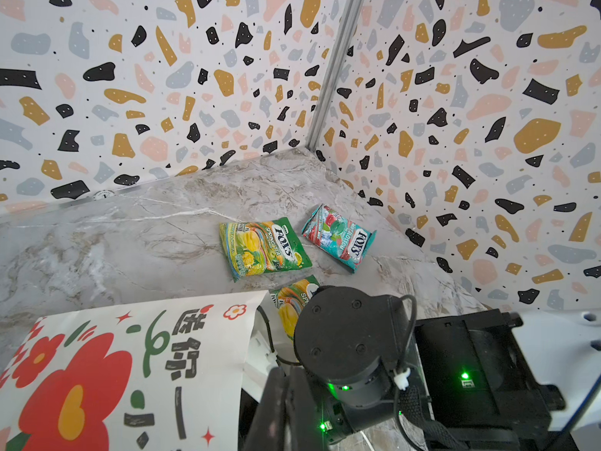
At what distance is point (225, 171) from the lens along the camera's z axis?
670 mm

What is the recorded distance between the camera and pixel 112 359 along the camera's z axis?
0.600ft

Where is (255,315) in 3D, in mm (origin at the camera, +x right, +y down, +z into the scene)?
(-37, 68, 203)

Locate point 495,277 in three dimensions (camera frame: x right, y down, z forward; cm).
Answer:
(47.1, 11.9, 63.8)

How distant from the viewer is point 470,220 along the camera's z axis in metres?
0.65

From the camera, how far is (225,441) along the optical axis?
5.44 inches

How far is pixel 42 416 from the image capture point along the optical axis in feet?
0.54

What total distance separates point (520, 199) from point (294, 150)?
583mm

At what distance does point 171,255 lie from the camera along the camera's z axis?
1.534 ft

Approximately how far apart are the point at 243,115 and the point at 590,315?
0.68 meters

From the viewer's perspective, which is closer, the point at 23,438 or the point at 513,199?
the point at 23,438

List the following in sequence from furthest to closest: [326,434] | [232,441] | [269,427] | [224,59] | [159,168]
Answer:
[159,168]
[224,59]
[326,434]
[232,441]
[269,427]

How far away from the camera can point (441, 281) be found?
620mm

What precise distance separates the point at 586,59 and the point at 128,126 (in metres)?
0.82

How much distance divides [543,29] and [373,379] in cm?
65.4

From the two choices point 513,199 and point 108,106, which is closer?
point 108,106

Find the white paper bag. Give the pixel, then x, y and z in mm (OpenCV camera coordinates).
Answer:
(86, 373), at (-159, 103, 179)

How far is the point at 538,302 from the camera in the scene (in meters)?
0.59
